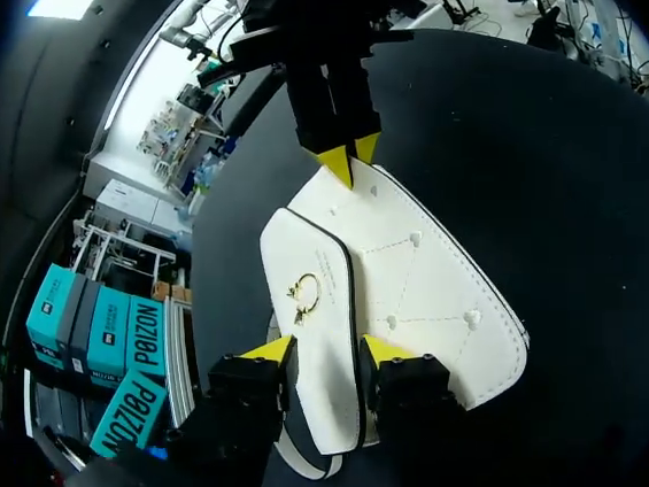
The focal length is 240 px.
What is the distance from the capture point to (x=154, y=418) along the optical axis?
43.7 centimetres

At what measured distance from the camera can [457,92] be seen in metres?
0.17

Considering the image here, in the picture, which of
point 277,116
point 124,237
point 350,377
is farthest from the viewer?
point 124,237

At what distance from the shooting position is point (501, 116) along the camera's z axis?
0.14 metres

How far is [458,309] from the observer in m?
0.08

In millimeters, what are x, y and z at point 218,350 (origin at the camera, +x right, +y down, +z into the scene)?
(-168, 168, 331)

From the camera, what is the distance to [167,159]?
4.14 m

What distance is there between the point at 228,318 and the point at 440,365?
1.083 feet

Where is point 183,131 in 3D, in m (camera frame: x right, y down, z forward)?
(-2.875, -2.307, 3.972)

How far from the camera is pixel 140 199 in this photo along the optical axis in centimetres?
356.0

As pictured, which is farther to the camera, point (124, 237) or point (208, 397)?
point (124, 237)

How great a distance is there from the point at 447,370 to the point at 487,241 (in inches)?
3.88

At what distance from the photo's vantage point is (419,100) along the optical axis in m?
0.21

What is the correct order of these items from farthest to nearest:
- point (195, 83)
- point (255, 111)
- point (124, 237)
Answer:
point (195, 83) → point (124, 237) → point (255, 111)

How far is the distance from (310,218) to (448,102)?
0.563 ft

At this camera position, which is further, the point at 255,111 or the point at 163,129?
the point at 163,129

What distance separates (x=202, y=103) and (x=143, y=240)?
2654mm

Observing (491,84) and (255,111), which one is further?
(255,111)

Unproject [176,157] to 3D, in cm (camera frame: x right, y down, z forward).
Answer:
(-290.4, -170.4, 392.7)

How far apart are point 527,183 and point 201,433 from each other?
0.21 metres

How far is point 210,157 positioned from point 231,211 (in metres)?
3.82

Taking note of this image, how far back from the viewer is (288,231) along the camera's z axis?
182mm

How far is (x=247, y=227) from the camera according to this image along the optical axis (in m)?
0.37
